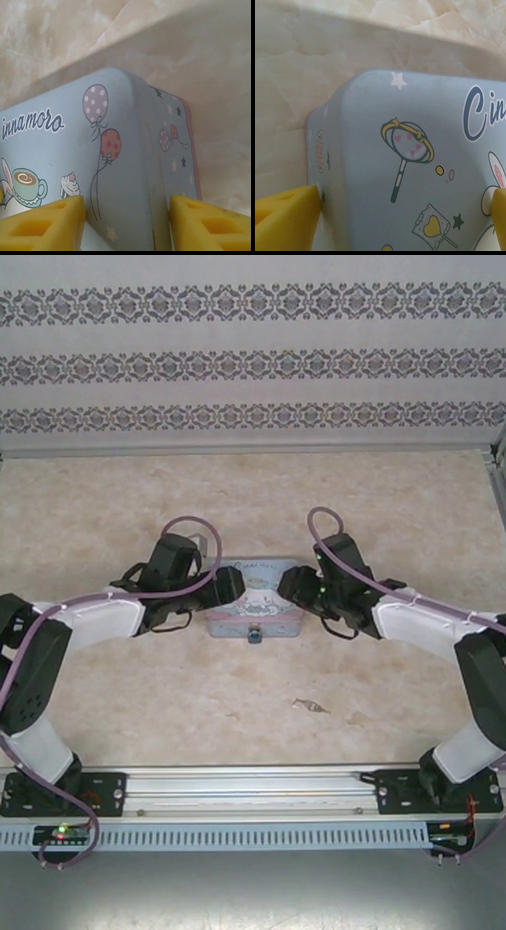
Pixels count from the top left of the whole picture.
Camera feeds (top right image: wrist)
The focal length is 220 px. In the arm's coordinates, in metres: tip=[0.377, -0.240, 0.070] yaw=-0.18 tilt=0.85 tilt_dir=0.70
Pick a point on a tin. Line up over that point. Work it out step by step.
Tin: at (414, 150)
Going straight down, the gripper lands at: (406, 198)
Gap right in the image ≈ -0.013 m, ignoring height (the point only appears right of the landing spot because of the viewpoint)
Gap up in the image ≈ 0.020 m
Image right, in the arm's axes = (cos(yaw), sin(yaw)) = (cos(-0.18), sin(-0.18)) = (0.984, -0.179)
Image up, in the arm's axes = (-sin(yaw), cos(yaw)) = (0.179, 0.984)
Move = gap right * image right + gap up * image up = -0.013 * (0.984, -0.179) + 0.020 * (0.179, 0.984) = (-0.009, 0.022) m
Goal = tip + move = (0.377, -0.240) + (-0.009, 0.022) = (0.368, -0.218) m
Length of the move = sqrt((-0.009)^2 + 0.022^2) = 0.024 m
Lined up before moving (within 0.02 m)? 0.024 >= 0.02, so no
